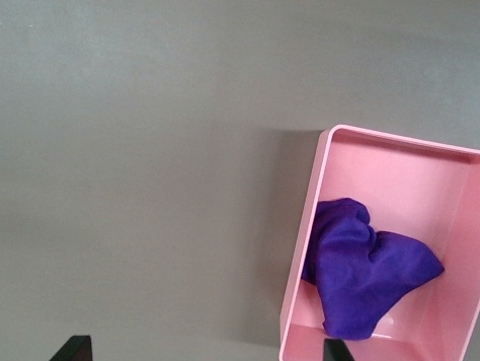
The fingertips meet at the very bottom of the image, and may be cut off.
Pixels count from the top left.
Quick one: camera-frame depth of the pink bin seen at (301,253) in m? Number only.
0.499
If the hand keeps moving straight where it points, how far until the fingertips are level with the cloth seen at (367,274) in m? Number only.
0.378
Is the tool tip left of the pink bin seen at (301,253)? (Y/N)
Y
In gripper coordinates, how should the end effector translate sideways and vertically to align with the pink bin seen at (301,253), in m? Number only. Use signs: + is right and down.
(0.095, 0.042)
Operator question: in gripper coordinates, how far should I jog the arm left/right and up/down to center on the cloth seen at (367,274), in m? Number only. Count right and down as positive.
(0.197, 0.084)
